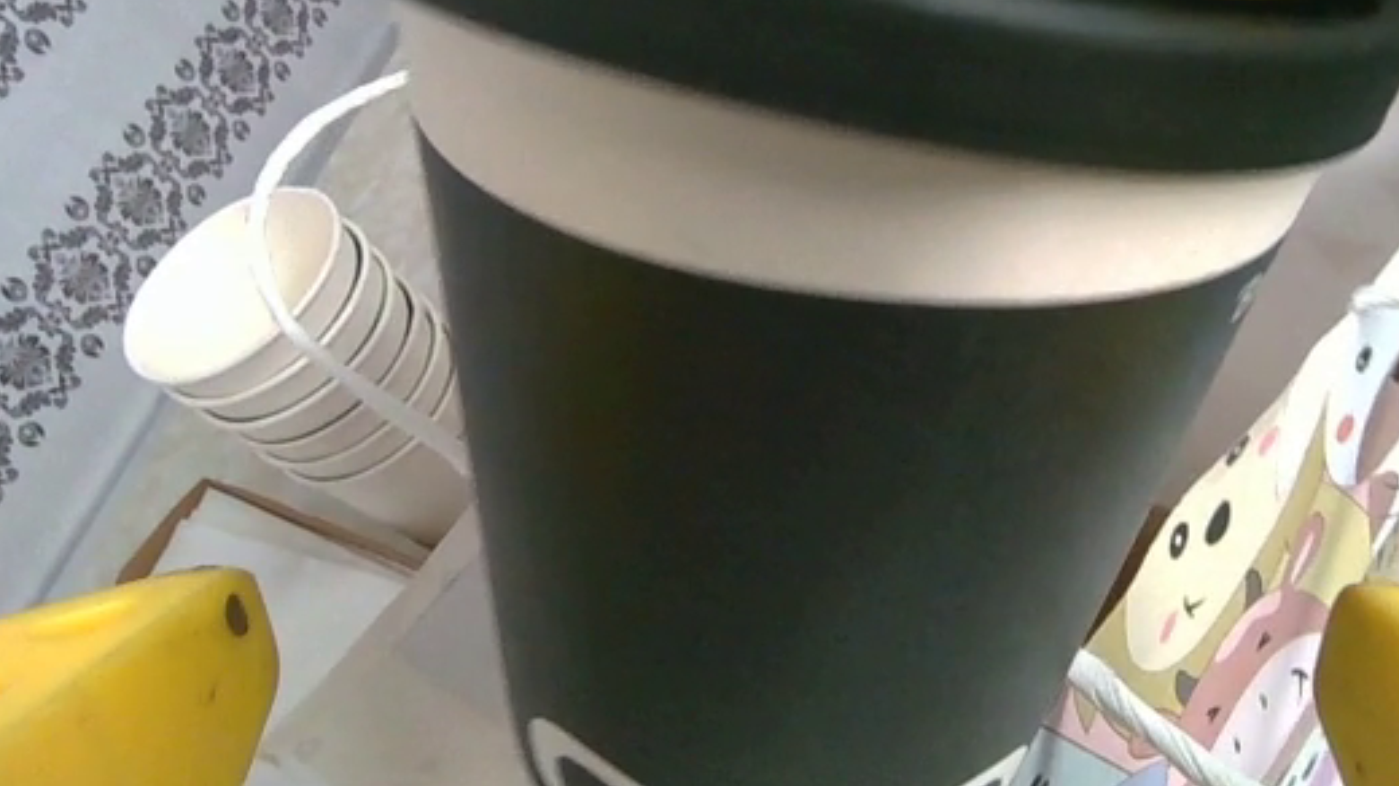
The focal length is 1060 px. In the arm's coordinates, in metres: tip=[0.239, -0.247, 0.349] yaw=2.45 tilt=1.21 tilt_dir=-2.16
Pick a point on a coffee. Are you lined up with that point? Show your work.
Coffee: at (832, 480)
Spot straight below the gripper: (795, 632)
Offset right in the picture ≈ 0.010 m
Offset up in the picture ≈ -0.002 m
Picture right, in the arm's axes = (cos(yaw), sin(yaw)) = (cos(2.45), sin(2.45)) = (-0.770, 0.638)
Picture up, in the arm's axes = (-sin(yaw), cos(yaw)) = (-0.638, -0.770)
Move = offset right · picture right + offset up · picture up = 0.010 · (-0.770, 0.638) + (-0.002) · (-0.638, -0.770) = (-0.006, 0.008) m
New position = tip + move = (0.239, -0.247) + (-0.006, 0.008) = (0.233, -0.239) m
Length of the move = √((-0.006)² + 0.008²) = 0.010 m
Lined up (within 0.02 m)? 0.010 < 0.02, so yes
